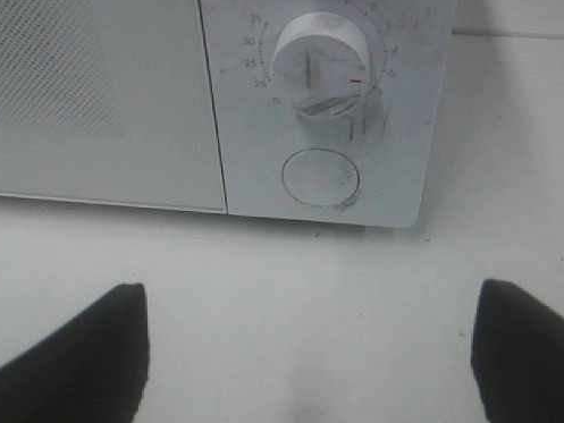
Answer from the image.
To grasp the dial near (322, 58), what opening width is needed?
[A] 0.05 metres [B] 0.02 metres [C] 0.04 metres
Answer: C
Hey, how wide's the round button near (319, 177)?
[A] 0.02 metres [B] 0.04 metres [C] 0.01 metres
Answer: B
Let me check the distance from the round button near (319, 177) to the dial near (322, 58).
[A] 0.03 metres [B] 0.02 metres [C] 0.07 metres [D] 0.05 metres
Answer: C
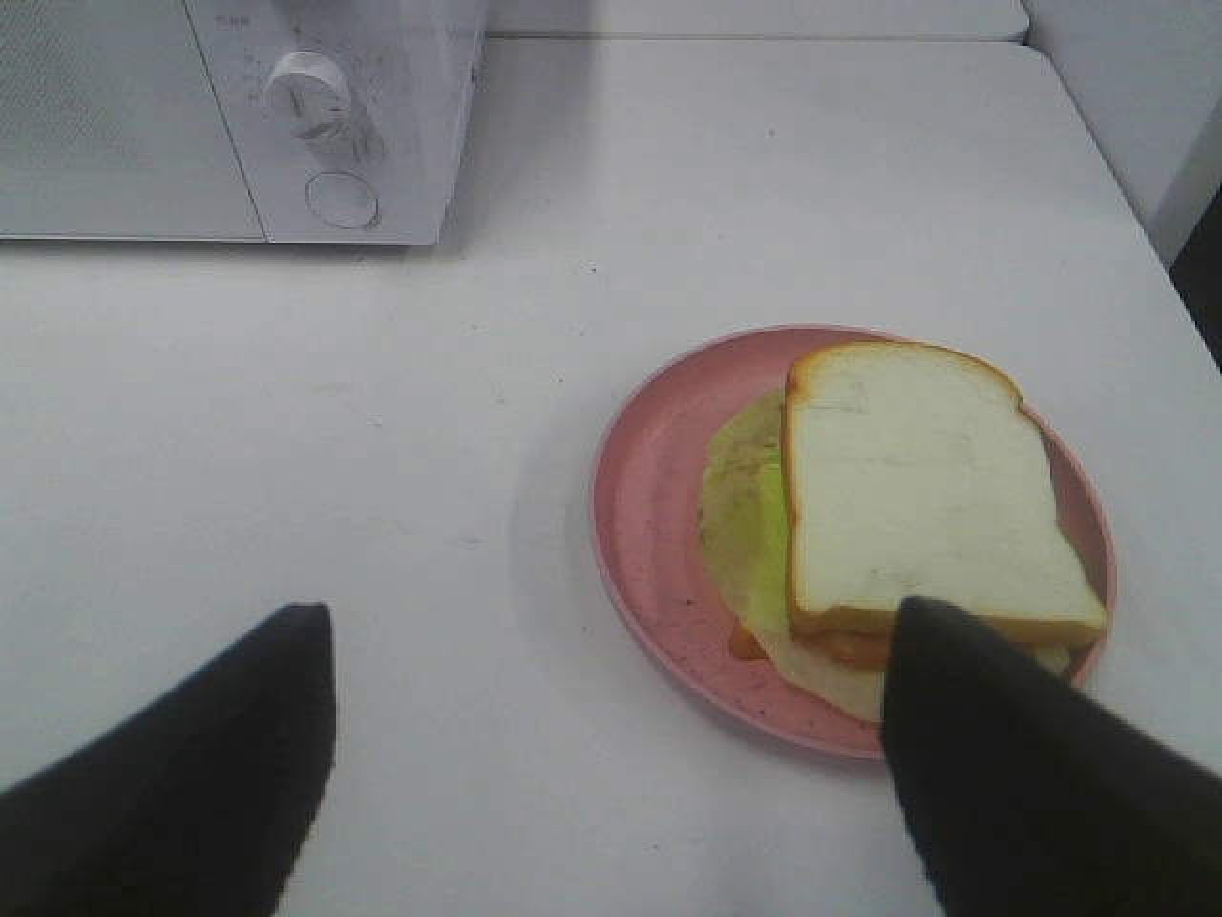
Let me check the distance from the dial near (308, 90) to the pink plate near (652, 457).
[A] 0.37 metres [B] 0.22 metres [C] 0.60 metres [D] 0.14 metres
Answer: B
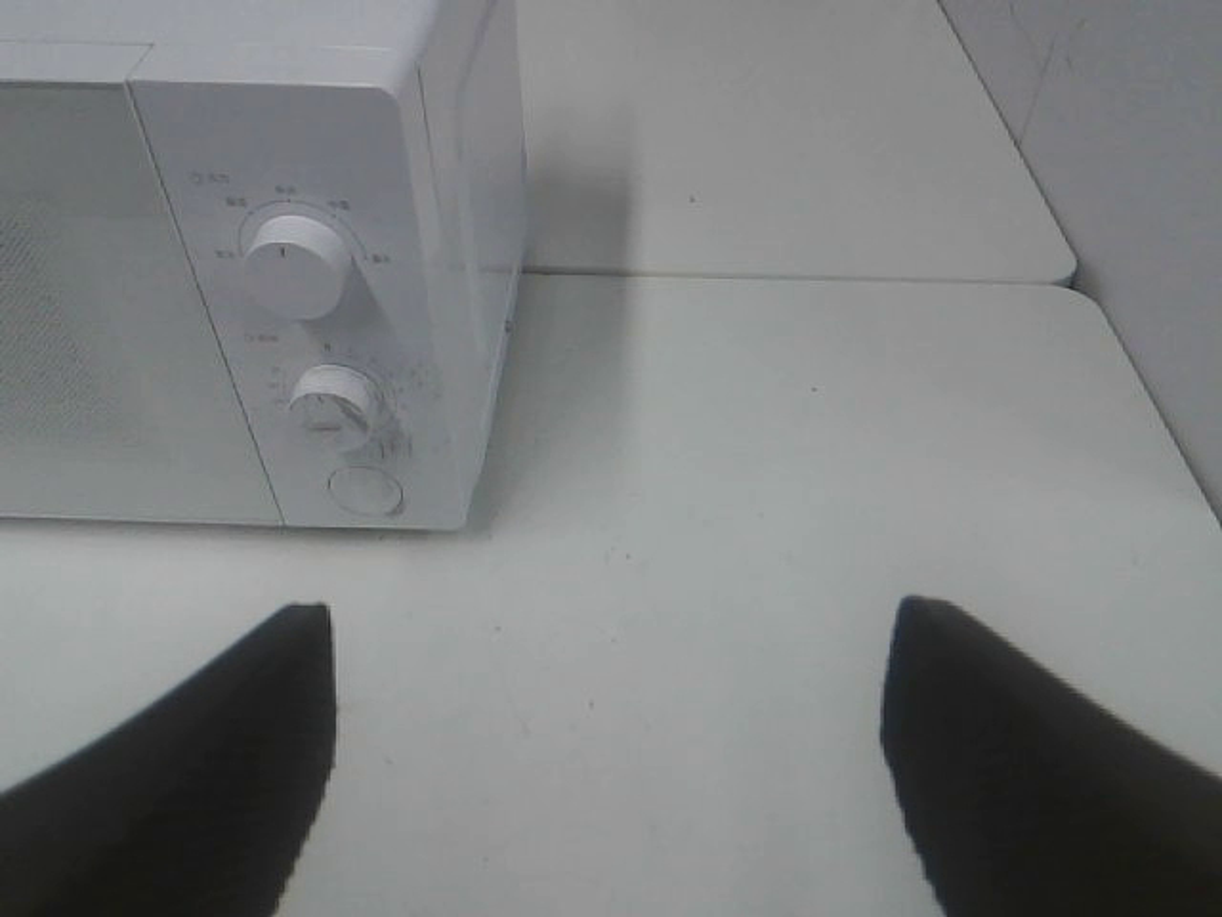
Let me check the distance from the dial near (337, 405) to the microwave near (264, 199).
[A] 0.05 metres [B] 0.18 metres [C] 0.02 metres [D] 0.09 metres
Answer: D
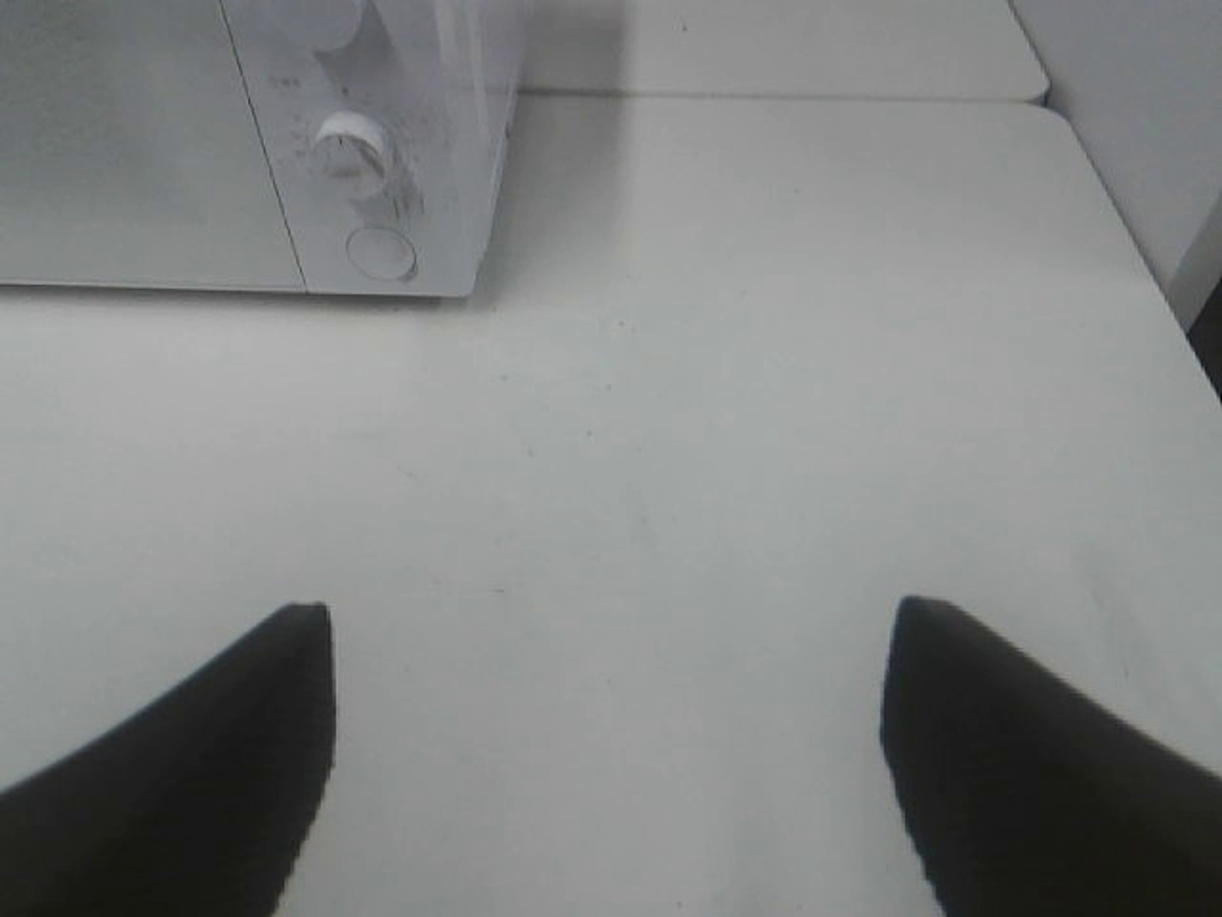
Let me check the distance from the round button near (384, 256) to the microwave near (197, 144).
[A] 0.10 metres [B] 0.07 metres
Answer: A
